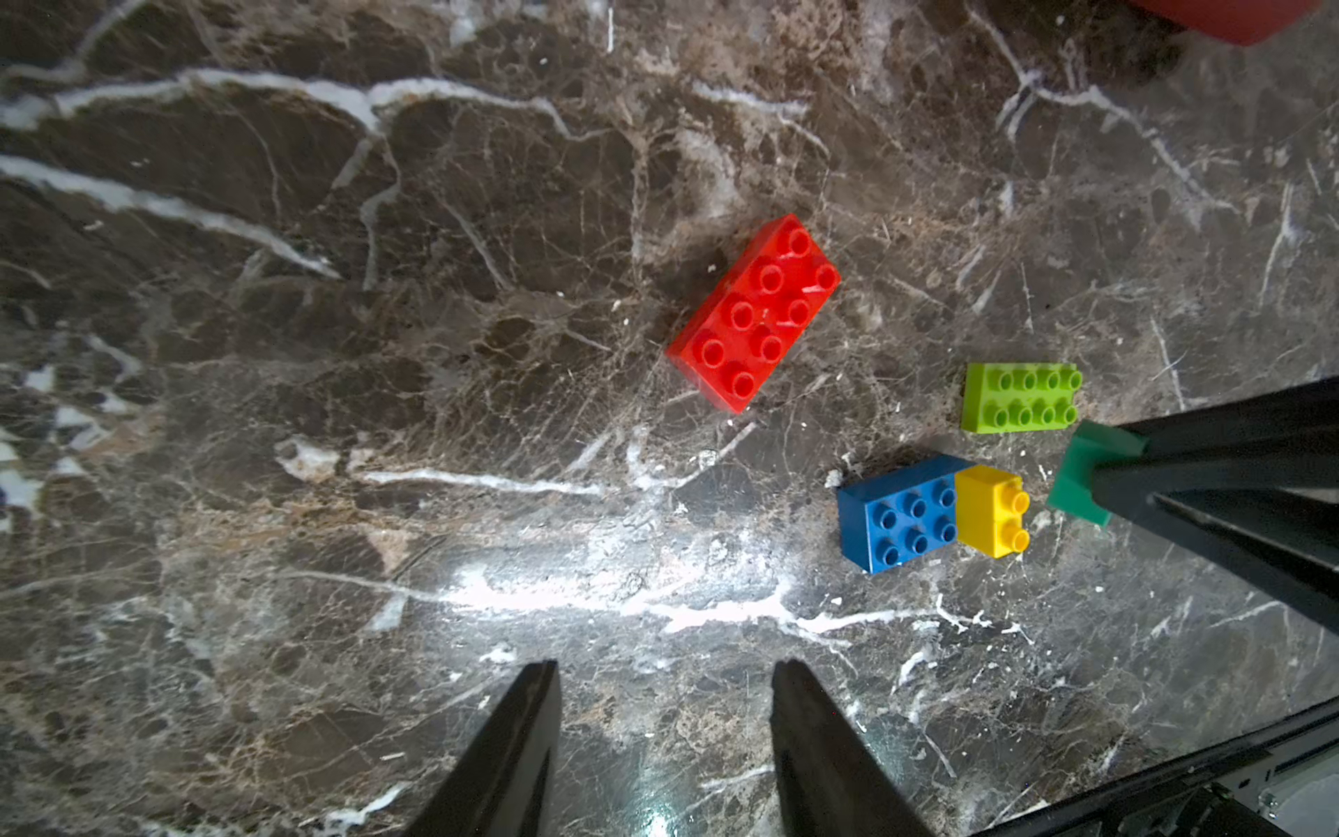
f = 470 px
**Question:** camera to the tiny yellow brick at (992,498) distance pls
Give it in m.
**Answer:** 0.195 metres.

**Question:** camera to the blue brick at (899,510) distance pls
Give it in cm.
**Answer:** 20.5 centimetres.

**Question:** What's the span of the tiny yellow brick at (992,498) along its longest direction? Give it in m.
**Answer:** 0.035 metres.

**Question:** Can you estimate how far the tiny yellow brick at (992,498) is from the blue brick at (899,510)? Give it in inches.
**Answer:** 1.4 inches.

